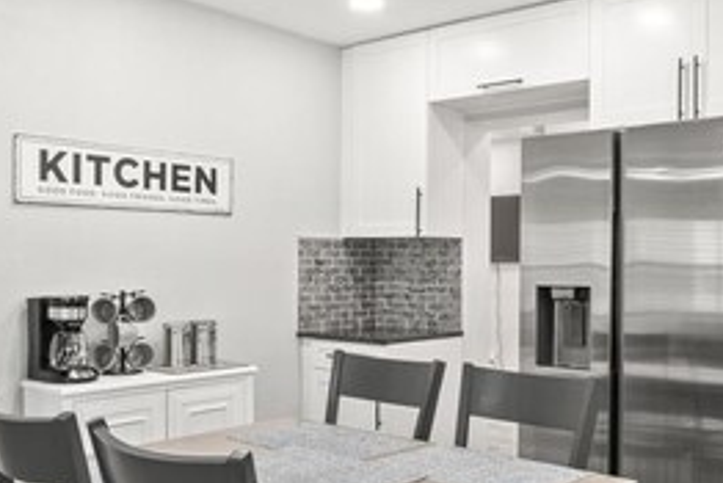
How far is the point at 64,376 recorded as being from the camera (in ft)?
11.4

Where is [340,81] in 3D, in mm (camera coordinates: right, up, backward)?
(-102, 909, -4992)

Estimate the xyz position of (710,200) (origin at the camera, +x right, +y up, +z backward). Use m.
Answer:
(1.26, 0.15, -3.03)

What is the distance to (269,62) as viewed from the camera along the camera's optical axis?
461 centimetres

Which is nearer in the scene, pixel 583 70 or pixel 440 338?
pixel 583 70

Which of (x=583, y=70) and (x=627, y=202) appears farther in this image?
(x=583, y=70)

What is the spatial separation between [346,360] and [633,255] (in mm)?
1201

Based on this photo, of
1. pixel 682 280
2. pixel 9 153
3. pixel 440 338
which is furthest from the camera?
pixel 440 338

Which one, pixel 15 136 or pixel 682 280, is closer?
pixel 682 280

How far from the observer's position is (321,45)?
4894mm

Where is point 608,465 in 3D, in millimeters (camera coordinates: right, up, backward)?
(949, -855, -3230)

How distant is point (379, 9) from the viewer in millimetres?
4225

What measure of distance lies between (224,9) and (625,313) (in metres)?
2.44

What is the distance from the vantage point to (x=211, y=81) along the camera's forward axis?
4.36m

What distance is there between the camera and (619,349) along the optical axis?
3.23m

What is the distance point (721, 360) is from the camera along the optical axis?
117 inches

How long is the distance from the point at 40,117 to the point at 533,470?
264 centimetres

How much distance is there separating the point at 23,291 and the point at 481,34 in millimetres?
2402

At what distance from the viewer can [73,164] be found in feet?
12.5

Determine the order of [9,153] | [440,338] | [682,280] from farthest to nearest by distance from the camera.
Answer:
[440,338] → [9,153] → [682,280]

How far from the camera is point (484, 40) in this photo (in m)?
4.26

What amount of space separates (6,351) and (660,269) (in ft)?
8.51

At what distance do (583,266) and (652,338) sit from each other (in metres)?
0.39
